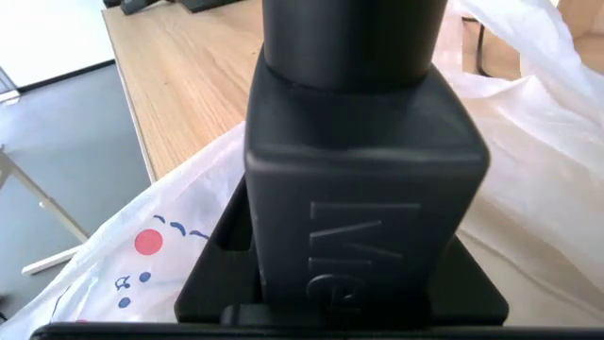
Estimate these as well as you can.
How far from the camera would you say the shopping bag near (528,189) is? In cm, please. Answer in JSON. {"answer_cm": 19.7}
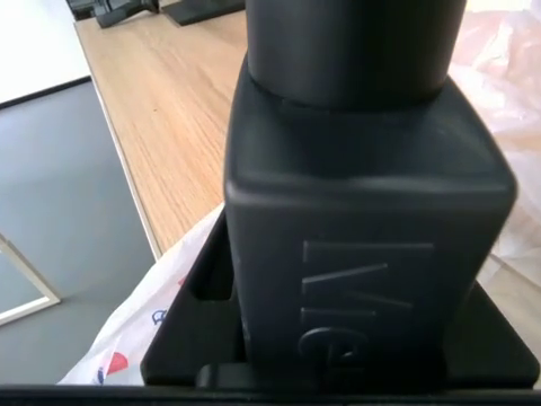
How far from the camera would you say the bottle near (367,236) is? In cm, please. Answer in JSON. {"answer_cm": 5.1}
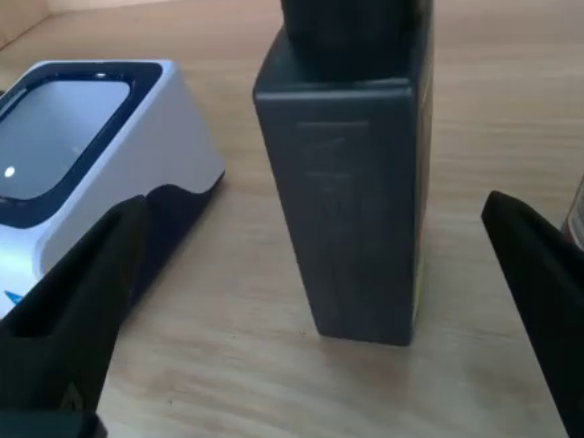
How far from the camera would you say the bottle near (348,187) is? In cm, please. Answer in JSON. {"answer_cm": 10.2}
